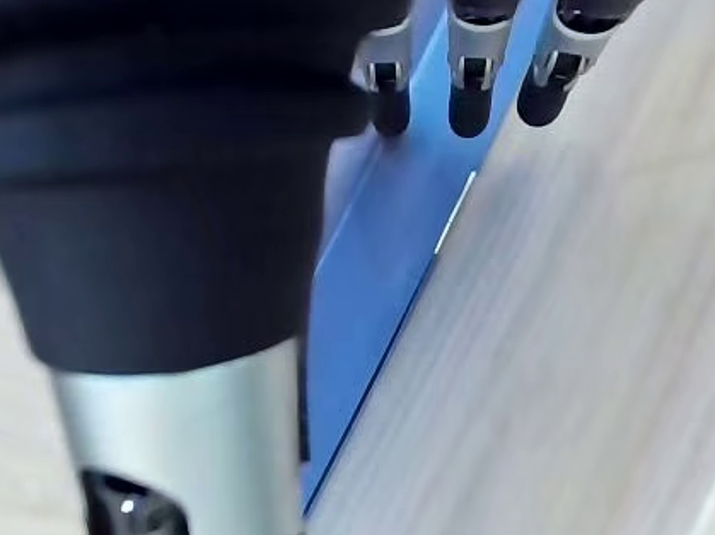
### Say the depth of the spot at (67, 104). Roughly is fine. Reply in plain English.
In this image, the depth of the spot at (67, 104) is roughly 5 cm.

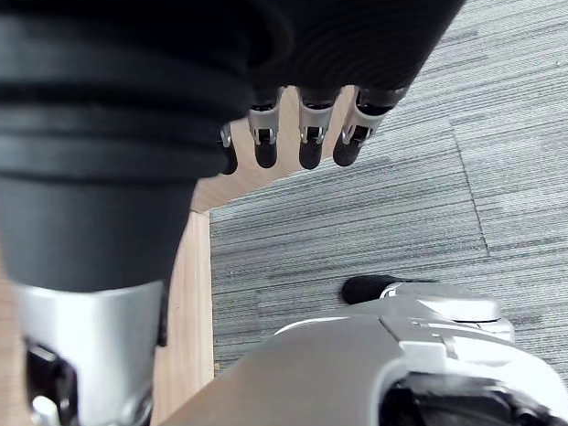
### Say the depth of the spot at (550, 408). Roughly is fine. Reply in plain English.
In this image, the depth of the spot at (550, 408) is roughly 10 cm.

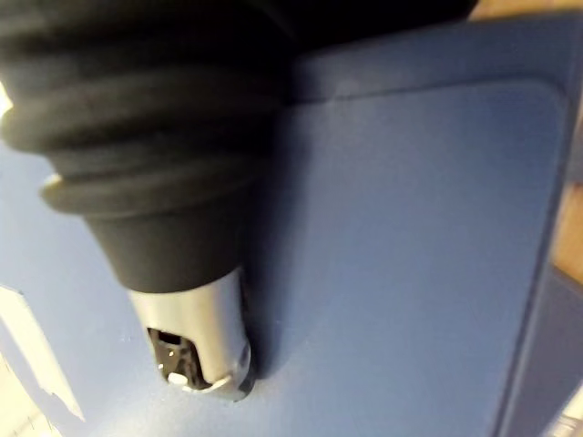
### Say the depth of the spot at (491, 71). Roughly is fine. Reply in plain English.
In this image, the depth of the spot at (491, 71) is roughly 7 cm.

